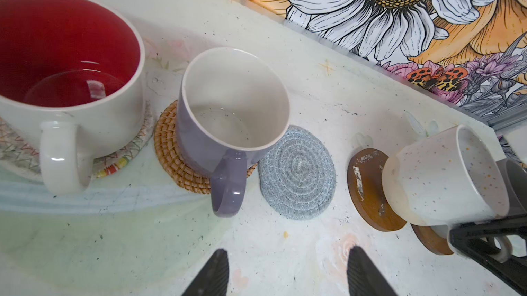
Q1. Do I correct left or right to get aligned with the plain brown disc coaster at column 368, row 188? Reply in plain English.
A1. I'd say right.

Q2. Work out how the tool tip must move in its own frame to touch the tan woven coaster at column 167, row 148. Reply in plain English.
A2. In the end effector's own frame, reaching the tan woven coaster at column 167, row 148 takes a move of 11 cm to the left, 3 cm down and 13 cm forward.

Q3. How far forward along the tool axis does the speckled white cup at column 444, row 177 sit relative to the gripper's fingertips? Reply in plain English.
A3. Close to 12 cm.

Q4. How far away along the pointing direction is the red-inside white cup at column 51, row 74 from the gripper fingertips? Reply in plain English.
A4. Something like 13 cm.

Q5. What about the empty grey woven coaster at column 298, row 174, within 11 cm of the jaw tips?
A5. no

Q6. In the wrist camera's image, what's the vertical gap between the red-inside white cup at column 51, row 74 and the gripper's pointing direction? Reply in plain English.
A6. Offset is 4 cm up.

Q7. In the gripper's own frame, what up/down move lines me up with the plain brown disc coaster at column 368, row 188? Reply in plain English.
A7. Go 12 cm down.

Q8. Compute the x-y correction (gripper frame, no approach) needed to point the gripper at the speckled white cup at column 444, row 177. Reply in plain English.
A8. Move the gripper 15 cm to the right and 5 cm down.

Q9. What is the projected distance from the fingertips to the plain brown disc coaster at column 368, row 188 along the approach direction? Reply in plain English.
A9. 19 cm ahead.

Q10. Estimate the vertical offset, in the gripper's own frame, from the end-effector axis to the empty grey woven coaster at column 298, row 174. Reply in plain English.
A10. You'd move 8 cm down.

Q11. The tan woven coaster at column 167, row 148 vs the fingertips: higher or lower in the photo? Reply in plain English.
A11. In the photo, the tan woven coaster at column 167, row 148 appears higher than the fingertips.

